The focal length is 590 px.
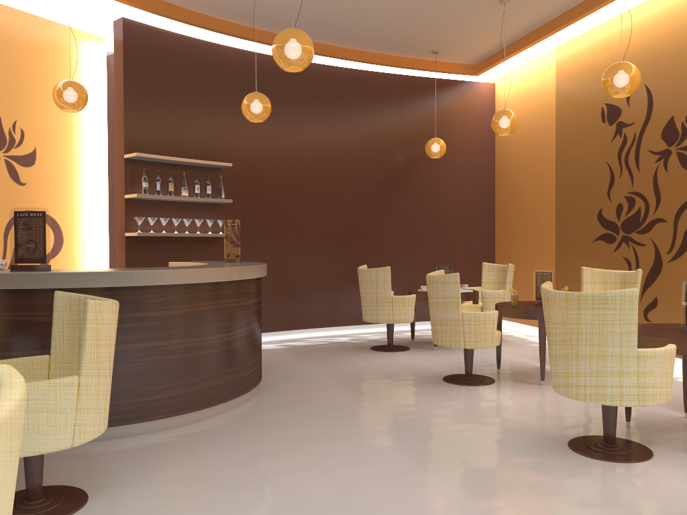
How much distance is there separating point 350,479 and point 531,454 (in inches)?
45.4

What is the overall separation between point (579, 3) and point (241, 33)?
4.00m

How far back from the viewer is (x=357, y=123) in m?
8.58

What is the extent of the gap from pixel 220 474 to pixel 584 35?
6.74m

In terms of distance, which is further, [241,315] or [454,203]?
[454,203]

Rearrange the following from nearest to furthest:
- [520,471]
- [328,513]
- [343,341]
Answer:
[328,513], [520,471], [343,341]

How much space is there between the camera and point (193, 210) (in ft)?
23.8

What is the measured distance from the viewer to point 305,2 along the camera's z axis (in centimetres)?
670

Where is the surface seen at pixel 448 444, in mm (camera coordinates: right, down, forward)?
(660, 1179, 3740)

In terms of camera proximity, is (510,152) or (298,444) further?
(510,152)

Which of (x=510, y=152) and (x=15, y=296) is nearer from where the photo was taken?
(x=15, y=296)

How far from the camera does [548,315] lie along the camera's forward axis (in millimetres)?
3628

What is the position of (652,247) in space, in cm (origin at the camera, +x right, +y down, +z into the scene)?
(330, -11, 635)

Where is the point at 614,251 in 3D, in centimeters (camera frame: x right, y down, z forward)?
(314, -7, 688)

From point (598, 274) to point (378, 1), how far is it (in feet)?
12.7

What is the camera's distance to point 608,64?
696cm

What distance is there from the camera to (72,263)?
6.92 meters

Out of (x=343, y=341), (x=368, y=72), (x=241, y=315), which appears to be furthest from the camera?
(x=368, y=72)

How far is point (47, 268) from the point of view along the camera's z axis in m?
3.89

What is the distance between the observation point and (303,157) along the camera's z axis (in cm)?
820

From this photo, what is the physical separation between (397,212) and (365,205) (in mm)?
535

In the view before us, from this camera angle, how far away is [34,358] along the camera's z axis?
10.3 ft

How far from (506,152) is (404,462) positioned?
6623 mm
